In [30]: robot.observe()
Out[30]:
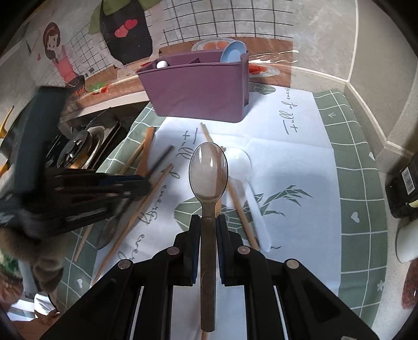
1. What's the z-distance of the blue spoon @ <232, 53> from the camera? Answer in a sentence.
The blue spoon @ <232, 53> lies at roughly 203 mm from the camera.
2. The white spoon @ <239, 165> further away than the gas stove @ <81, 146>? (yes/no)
No.
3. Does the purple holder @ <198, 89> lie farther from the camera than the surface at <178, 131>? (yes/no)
No.
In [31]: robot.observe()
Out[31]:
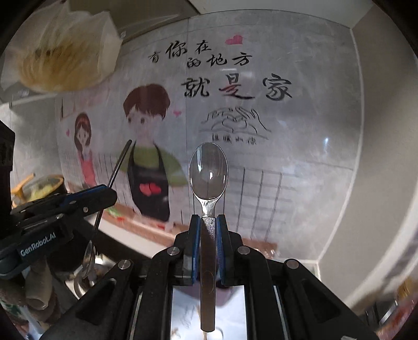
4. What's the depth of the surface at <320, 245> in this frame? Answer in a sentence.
From the viewpoint of this photo, the surface at <320, 245> is 331 mm away.
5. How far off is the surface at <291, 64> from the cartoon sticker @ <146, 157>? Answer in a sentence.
Taking depth into account, the cartoon sticker @ <146, 157> and the surface at <291, 64> are 422 mm apart.
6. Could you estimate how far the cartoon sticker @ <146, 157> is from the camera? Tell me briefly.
The cartoon sticker @ <146, 157> is at a depth of 423 mm.
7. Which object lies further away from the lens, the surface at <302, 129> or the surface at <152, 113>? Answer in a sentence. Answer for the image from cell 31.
Of the surface at <302, 129> and the surface at <152, 113>, the one sitting further away is the surface at <152, 113>.
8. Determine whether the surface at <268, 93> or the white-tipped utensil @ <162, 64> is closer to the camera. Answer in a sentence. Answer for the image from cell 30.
Depth-wise, of the surface at <268, 93> and the white-tipped utensil @ <162, 64>, the nearer is the white-tipped utensil @ <162, 64>.
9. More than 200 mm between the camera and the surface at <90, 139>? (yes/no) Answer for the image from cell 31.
Yes.
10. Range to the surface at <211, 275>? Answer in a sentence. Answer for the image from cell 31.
Relative to the camera, the surface at <211, 275> sits at a depth of 107 mm.
